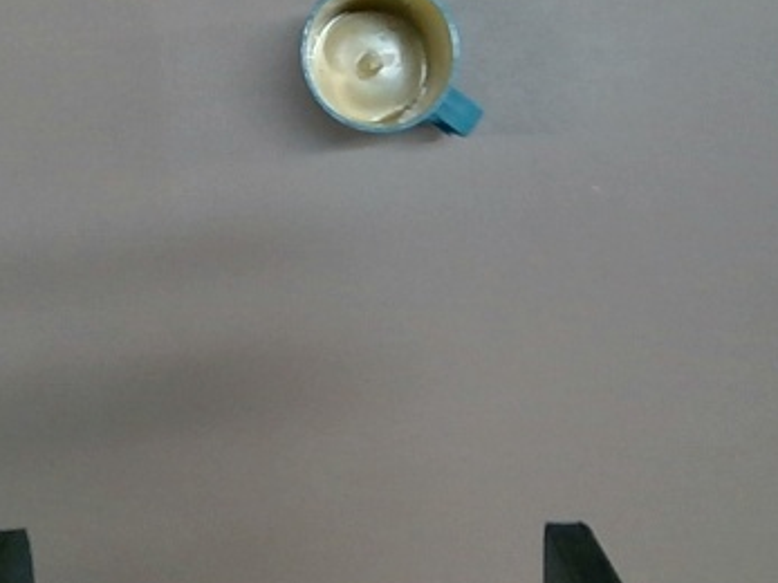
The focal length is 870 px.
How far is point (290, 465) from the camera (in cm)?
56.8
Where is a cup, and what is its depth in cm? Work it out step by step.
Position in the image: (377, 41)
Endpoints: (301, 54), (456, 54)
Size in pixels = 456 - 301 = 155 px
Real size ≈ 9.2 cm
Distance from the camera = focal length · real size / size in pixels = 870 · 9.2 / 155 = 51.6 cm
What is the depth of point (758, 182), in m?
0.56
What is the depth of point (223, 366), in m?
0.56
